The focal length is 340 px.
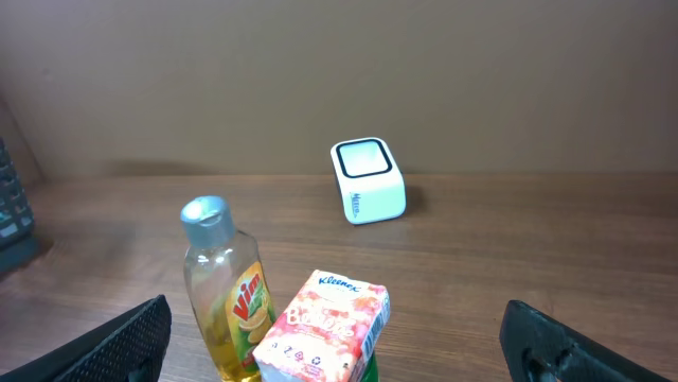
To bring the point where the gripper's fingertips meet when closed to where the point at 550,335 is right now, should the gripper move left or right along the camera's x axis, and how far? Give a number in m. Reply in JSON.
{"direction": "right", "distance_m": 0.047}

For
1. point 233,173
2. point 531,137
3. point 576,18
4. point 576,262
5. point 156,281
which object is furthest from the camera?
point 233,173

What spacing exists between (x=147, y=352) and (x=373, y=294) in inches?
5.74

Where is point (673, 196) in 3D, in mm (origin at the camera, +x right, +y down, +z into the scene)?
(452, 9, 456)

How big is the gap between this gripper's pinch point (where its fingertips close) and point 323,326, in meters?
0.105

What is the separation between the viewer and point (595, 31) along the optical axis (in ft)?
1.512

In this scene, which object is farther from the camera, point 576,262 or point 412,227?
point 412,227

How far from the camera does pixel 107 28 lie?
2.152 feet

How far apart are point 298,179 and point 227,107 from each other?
0.648ft

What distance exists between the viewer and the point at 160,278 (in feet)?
1.420

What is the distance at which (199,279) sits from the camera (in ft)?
0.768

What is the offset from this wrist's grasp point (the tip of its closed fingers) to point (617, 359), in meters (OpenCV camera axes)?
(0.052, -0.004, -0.032)

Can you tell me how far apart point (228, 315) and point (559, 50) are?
0.543 metres

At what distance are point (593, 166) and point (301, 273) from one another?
1.608 feet

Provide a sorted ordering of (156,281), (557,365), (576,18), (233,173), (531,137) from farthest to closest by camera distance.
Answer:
(233,173)
(531,137)
(576,18)
(156,281)
(557,365)

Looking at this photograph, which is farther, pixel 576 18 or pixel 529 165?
pixel 529 165

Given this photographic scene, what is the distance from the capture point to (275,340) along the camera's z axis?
186 mm

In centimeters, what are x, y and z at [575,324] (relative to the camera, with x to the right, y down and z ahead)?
(21.1, 11.7, 29.8)

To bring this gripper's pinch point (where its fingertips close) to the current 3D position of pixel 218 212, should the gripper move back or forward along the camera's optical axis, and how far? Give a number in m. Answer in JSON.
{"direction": "forward", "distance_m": 0.132}

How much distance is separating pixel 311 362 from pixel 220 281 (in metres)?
0.093

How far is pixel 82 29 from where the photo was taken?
0.672 m

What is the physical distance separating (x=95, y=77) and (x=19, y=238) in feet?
1.216

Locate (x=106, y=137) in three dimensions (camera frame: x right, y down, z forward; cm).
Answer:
(-53.1, -12.2, 79.0)

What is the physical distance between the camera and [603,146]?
0.525 metres

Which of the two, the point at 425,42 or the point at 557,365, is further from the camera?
the point at 425,42

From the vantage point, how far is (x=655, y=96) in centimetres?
47.8

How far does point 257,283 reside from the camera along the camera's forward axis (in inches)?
9.93
